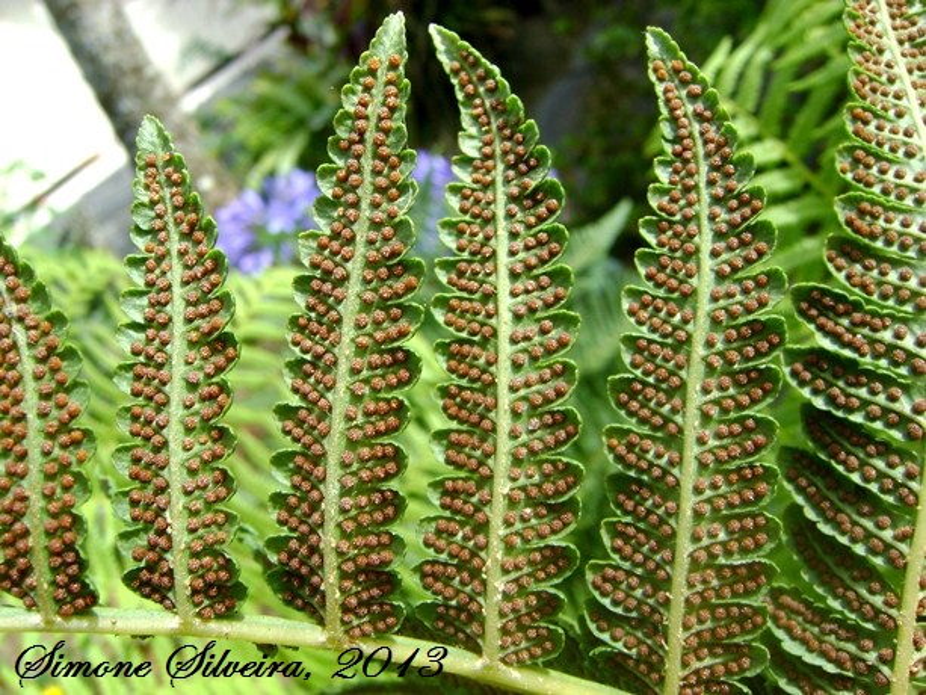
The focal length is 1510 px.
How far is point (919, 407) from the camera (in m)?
0.150
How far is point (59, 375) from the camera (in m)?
0.153
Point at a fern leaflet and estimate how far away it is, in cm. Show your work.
Location: (502, 384)
Edge pixels: (493, 67), (506, 661)
Size in pixels = √((506 - 493)² + (661 - 67)²) = 594 px
True size ≈ 6.0 cm
Distance = focal length × true size / size in pixels = 1510 × 6.0 / 594 = 15.3 cm
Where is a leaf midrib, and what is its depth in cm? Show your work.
Location: (689, 429)
Edge pixels: (675, 692), (685, 98)
Size in pixels = √((685 - 675)² + (692 - 98)²) = 594 px
True size ≈ 6.0 cm
Distance = focal length × true size / size in pixels = 1510 × 6.0 / 594 = 15.3 cm
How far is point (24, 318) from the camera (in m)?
0.151
